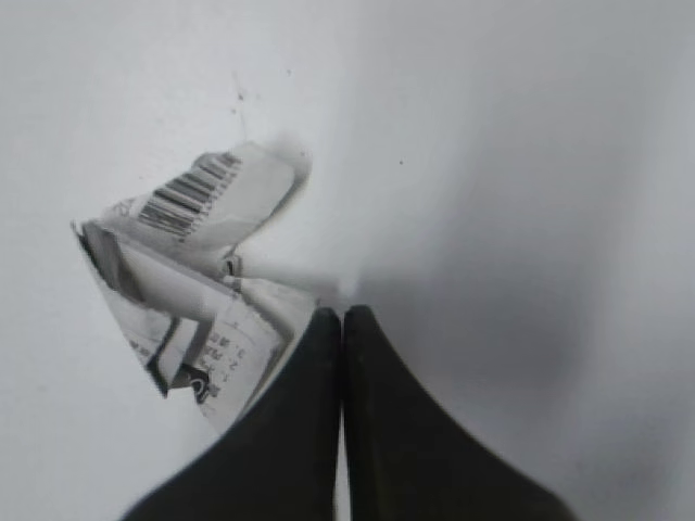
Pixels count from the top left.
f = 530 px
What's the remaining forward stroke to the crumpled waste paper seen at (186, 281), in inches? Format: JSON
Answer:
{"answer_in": 1.3}
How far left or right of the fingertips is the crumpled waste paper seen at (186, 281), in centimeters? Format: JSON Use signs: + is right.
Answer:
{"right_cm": -4.4}
